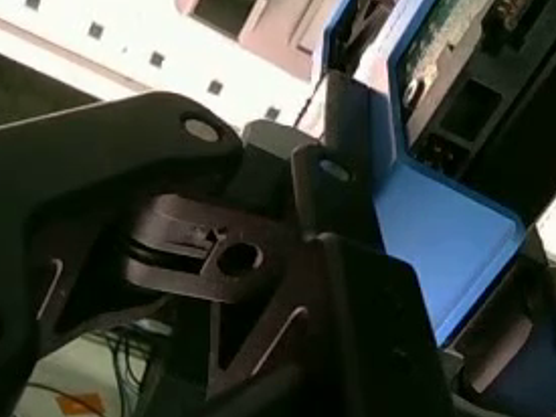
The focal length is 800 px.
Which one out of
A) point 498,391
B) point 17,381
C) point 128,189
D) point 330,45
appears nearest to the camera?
point 17,381

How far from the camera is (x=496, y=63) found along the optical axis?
0.122 meters

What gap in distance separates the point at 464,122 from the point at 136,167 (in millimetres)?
55

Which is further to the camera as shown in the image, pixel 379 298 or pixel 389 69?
pixel 389 69

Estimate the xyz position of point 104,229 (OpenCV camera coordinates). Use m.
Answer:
(-0.021, 0.003, 0.101)

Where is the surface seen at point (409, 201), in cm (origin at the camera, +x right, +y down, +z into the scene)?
(2.1, -0.1, 12.6)

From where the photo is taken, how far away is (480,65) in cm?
12.2

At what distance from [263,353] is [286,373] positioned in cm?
1.7

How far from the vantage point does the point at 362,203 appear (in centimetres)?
11.4

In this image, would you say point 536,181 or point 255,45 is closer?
point 536,181

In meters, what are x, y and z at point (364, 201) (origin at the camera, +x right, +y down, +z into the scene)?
(0.013, -0.001, 0.114)

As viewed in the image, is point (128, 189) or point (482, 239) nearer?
point (128, 189)

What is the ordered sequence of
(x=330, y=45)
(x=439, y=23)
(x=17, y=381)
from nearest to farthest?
(x=17, y=381) → (x=439, y=23) → (x=330, y=45)

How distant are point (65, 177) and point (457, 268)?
2.59 inches

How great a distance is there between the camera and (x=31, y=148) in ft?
0.305

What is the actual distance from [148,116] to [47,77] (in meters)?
1.398

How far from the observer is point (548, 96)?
0.121m

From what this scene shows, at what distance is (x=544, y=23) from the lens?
11.8 cm

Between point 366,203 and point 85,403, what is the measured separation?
1586mm

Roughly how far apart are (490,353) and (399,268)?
4.0cm

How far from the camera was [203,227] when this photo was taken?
10.8 cm

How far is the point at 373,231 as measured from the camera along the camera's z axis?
0.109 metres

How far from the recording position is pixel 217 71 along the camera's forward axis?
51.2 centimetres
